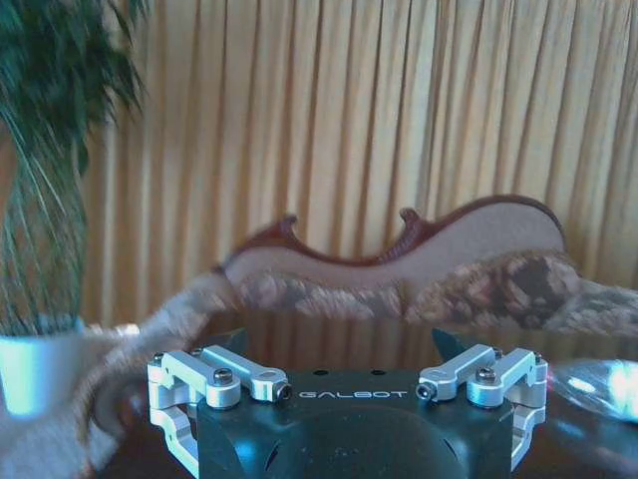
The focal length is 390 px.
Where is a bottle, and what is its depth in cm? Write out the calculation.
Location: (598, 383)
Edges: (593, 359), (593, 413)
Size in the image = 413 − 359 = 54 px
Physical size ≈ 5.8 cm
Distance = focal length × physical size / size in the image = 390 × 5.8 / 54 = 41.9 cm
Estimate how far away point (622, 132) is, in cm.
239.4
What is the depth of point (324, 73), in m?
2.22
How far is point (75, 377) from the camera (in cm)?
178.1
